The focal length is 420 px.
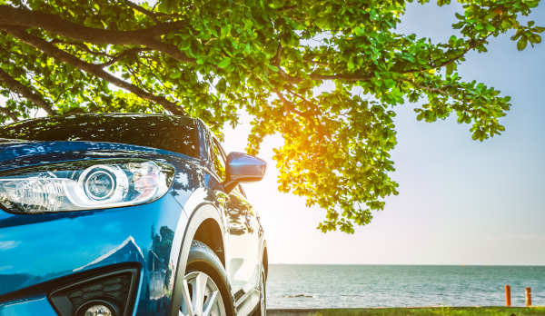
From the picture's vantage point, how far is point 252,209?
13.7 ft

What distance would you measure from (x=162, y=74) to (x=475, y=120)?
651 cm

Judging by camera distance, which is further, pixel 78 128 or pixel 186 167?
pixel 78 128

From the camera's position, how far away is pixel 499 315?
32.5ft

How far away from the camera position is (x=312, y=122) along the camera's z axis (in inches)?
372

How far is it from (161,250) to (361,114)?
26.2 ft

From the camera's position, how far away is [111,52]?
438 inches

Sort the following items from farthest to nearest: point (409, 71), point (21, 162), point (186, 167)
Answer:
point (409, 71) → point (186, 167) → point (21, 162)

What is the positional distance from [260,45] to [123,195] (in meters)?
3.84

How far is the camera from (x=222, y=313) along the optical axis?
2.39 m

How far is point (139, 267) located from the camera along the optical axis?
5.02ft

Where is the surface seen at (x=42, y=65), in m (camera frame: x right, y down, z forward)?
(-5.17, -2.07, 9.54)

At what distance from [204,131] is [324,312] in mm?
7486

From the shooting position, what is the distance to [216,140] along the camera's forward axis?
3939mm

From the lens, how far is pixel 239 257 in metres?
3.06

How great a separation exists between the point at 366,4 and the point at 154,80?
20.4ft

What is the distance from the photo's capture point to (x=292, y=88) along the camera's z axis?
7215mm

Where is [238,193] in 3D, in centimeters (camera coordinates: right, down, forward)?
(-29, 31, 362)

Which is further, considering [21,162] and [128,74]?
[128,74]

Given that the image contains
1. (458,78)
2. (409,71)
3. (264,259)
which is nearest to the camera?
(264,259)

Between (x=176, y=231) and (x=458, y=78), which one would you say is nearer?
(x=176, y=231)

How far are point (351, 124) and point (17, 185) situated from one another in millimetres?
8380

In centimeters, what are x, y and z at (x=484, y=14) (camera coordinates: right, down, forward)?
(308, -209, 617)
